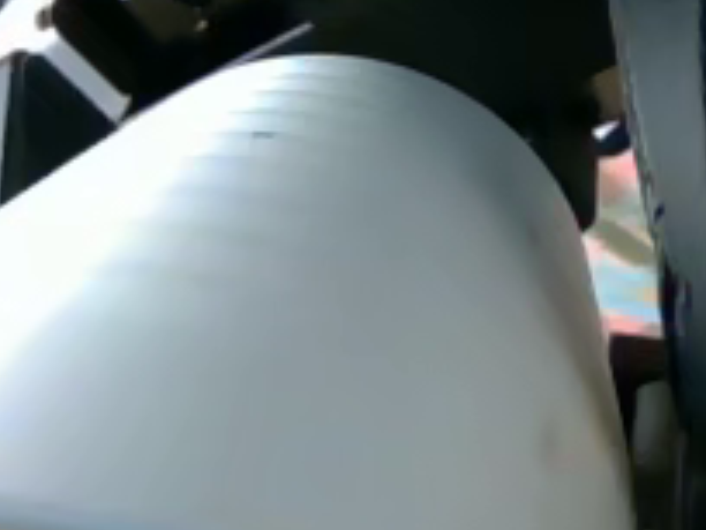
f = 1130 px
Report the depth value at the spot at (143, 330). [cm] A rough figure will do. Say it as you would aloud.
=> Seven centimetres.
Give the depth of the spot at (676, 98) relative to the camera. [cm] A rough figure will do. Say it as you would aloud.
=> Nine centimetres.
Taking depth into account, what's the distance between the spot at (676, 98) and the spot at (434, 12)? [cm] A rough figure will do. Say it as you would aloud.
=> Six centimetres.
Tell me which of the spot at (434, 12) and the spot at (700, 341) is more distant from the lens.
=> The spot at (434, 12).
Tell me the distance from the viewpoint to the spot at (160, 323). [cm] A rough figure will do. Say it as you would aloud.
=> Seven centimetres.
